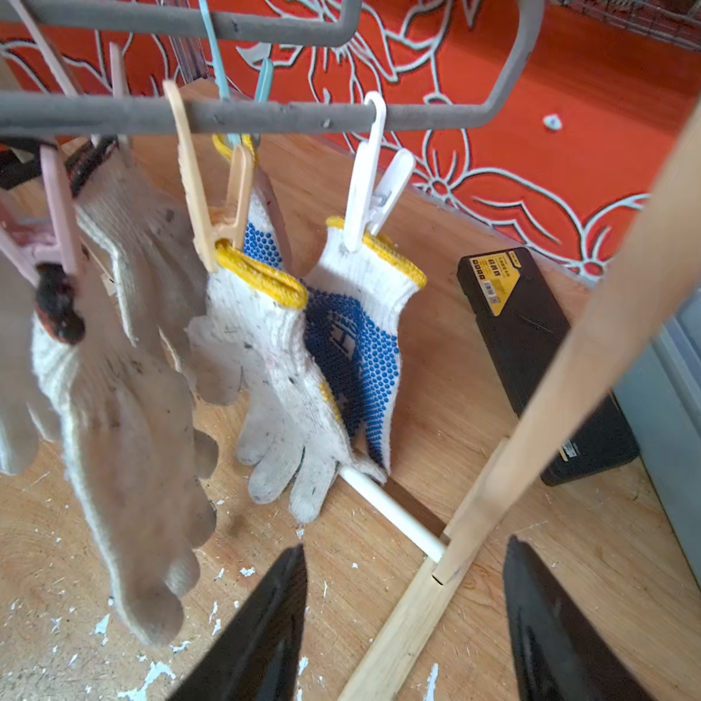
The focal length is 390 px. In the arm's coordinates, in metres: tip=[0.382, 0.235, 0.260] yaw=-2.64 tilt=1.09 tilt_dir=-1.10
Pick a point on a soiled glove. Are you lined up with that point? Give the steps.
Soiled glove: pixel (138, 456)
Spot straight below the gripper: (383, 620)
Gap right in the picture: about -0.117 m
Gap up in the picture: about 0.049 m
Picture right, in the arm's axes = (cos(yaw), sin(yaw)) = (cos(-2.64), sin(-2.64)) = (-0.877, -0.481)
Picture up, in the arm's axes = (-sin(yaw), cos(yaw)) = (0.481, -0.877)
Move = gap right * picture right + gap up * picture up = -0.117 * (-0.877, -0.481) + 0.049 * (0.481, -0.877) = (0.126, 0.013) m
New position = tip + move = (0.382, 0.235) + (0.126, 0.013) = (0.508, 0.248) m
Distance to move = sqrt(0.126^2 + 0.013^2) = 0.127 m
Lined up (within 0.02 m)? 0.127 >= 0.02, so no
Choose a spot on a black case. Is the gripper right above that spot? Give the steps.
Black case: pixel (524, 334)
Spot straight below the gripper: (383, 620)
Gap right in the picture: about 0.133 m
Gap up in the picture: about 0.230 m
Picture right, in the arm's axes = (cos(yaw), sin(yaw)) = (cos(-2.64), sin(-2.64)) = (-0.877, -0.481)
Picture up, in the arm's axes = (-sin(yaw), cos(yaw)) = (0.481, -0.877)
Move = gap right * picture right + gap up * picture up = 0.133 * (-0.877, -0.481) + 0.230 * (0.481, -0.877) = (-0.006, -0.266) m
New position = tip + move = (0.382, 0.235) + (-0.006, -0.266) = (0.376, -0.031) m
Distance to move = sqrt((-0.006)^2 + (-0.266)^2) = 0.266 m
Lined up (within 0.02 m)? 0.266 >= 0.02, so no
